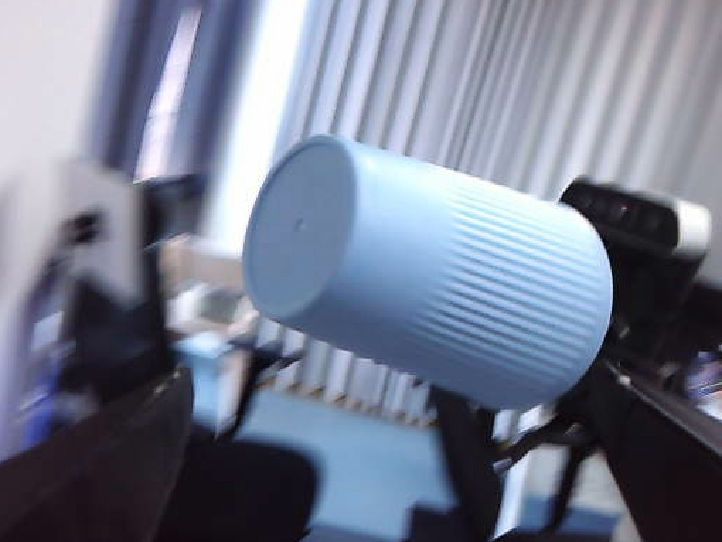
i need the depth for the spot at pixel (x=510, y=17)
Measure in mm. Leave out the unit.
2949

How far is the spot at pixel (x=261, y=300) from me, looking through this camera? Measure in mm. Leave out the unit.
196

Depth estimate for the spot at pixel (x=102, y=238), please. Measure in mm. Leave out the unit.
1272

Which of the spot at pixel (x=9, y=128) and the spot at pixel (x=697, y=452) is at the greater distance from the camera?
spot at pixel (x=9, y=128)

